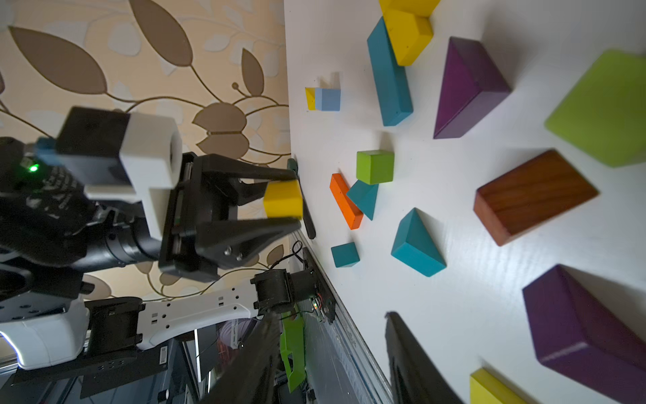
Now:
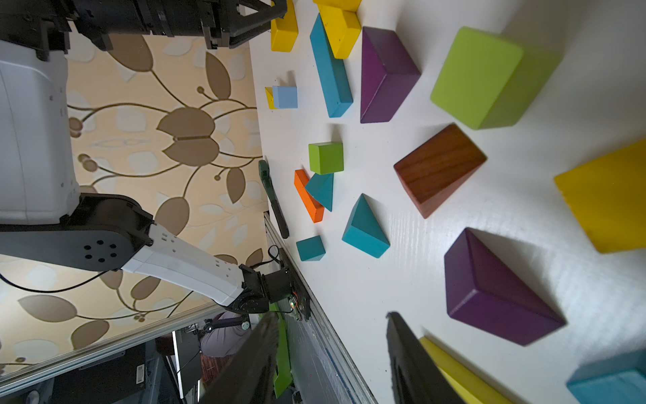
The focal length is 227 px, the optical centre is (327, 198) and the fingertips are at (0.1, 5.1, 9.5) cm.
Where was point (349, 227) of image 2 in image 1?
[403, 243]
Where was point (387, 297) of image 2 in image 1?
[437, 319]
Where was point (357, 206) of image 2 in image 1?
[409, 221]
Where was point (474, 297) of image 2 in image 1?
[582, 351]
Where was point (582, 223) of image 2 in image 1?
out of view
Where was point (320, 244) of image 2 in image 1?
[354, 251]
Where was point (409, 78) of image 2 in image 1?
[497, 95]
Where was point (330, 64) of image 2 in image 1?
[392, 71]
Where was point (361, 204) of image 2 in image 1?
[414, 220]
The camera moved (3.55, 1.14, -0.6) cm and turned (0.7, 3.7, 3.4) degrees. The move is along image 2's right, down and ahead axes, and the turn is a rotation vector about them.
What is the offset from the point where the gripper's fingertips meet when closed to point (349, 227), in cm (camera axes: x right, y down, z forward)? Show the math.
Match in image 1: (403, 243)
Lens distortion: small
Without the rotation = (403, 243) rotated by (-0.7, -3.7, -3.4) degrees = (390, 241)
Disparity in x = 390 - 349 = 41 px
Pixels from centre = 390 - 327 = 63 px
Depth = (focal length × move right - pixels from centre × move ahead) / disparity = (227 × 3.55 - 63 × (-0.6)) / 41 = (805.85 - (-37.8)) / 41 = 843.65 / 41 = 20.6 cm
Right of the camera = (x - centre x) × depth / focal length = (349 - 327) × 20.6 / 227 = 2.0 cm
Down from the camera = (y - centre y) × depth / focal length = (227 - 198) × 20.6 / 227 = 2.6 cm
From the fingertips = (right, down, depth) - fingertips = (2.0, 2.6, 20.6) - (0.1, 5.1, 9.5) = (1.9, -2.5, 11.1) cm
Is that point where the fingertips would close? no
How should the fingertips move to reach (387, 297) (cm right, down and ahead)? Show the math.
Match in image 1: (437, 319)
Lens distortion: small
Without the rotation = (437, 319) rotated by (-0.7, -3.7, -3.4) degrees = (427, 313)
Disparity in x = 427 - 387 = 40 px
Pixels from centre = 427 - 327 = 100 px
Depth = (focal length × move right - pixels from centre × move ahead) / disparity = (227 × 3.55 - 100 × (-0.6)) / 40 = (805.85 - (-60)) / 40 = 865.85 / 40 = 21.6 cm
Right of the camera ≈ 5.7 cm
Down from the camera ≈ 8.9 cm
From the fingertips = (right, down, depth) - fingertips = (5.7, 8.9, 21.6) - (0.1, 5.1, 9.5) = (5.6, 3.8, 12.1) cm
Is that point where the fingertips would close? no
